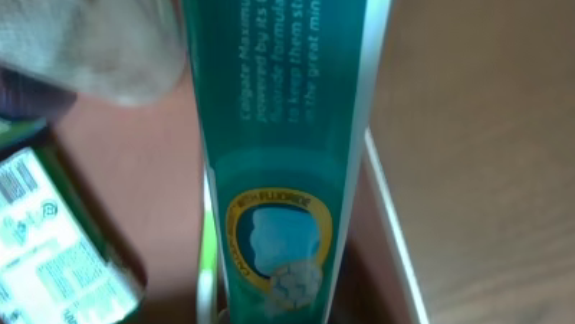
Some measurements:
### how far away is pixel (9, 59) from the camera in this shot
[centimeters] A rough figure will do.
10 cm

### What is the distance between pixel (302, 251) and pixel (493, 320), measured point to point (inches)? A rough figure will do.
9 in

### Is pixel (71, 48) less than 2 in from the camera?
no

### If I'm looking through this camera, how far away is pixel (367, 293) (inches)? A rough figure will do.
9 in

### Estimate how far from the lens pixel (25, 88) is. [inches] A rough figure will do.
6 in

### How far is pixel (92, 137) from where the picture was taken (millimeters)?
223 mm

